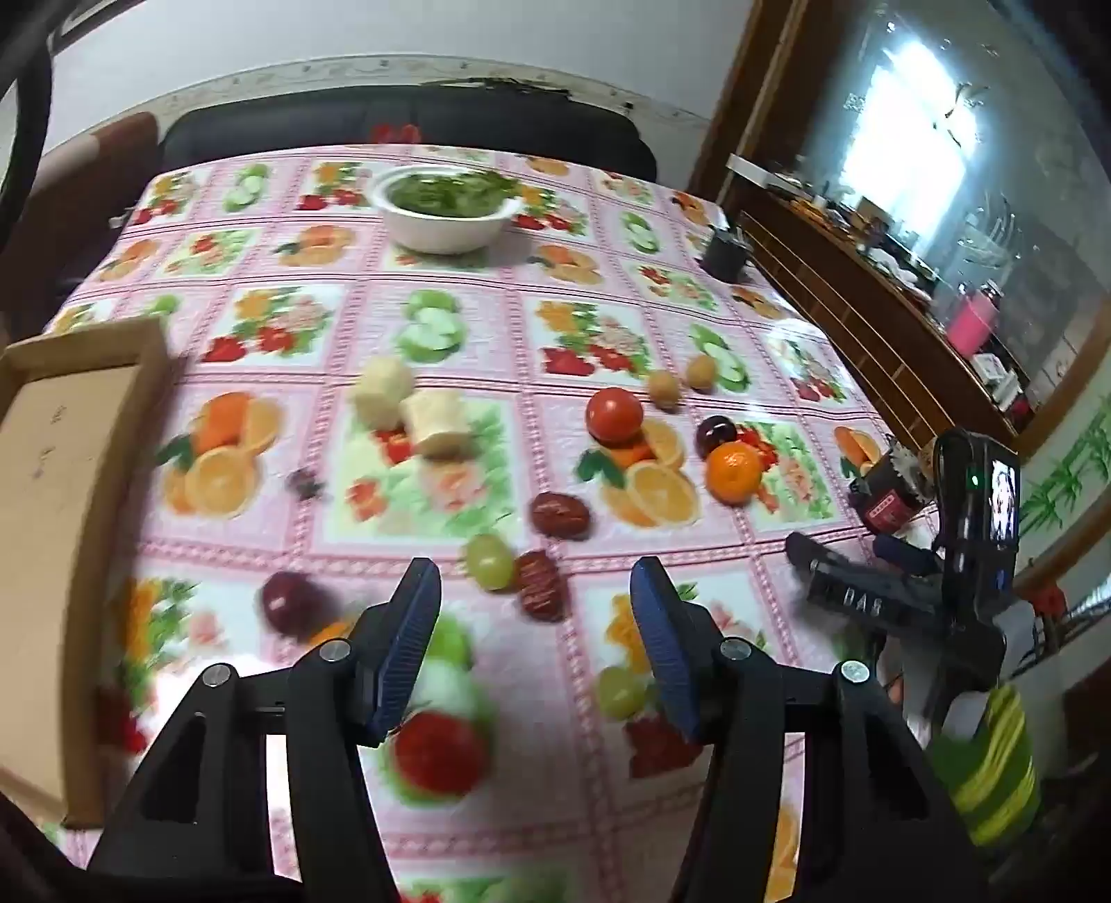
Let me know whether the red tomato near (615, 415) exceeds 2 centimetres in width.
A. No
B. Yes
B

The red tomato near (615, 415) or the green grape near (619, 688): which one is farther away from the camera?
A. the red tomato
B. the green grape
A

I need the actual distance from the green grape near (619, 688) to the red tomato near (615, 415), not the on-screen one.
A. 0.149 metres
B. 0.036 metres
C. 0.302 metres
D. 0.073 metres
A

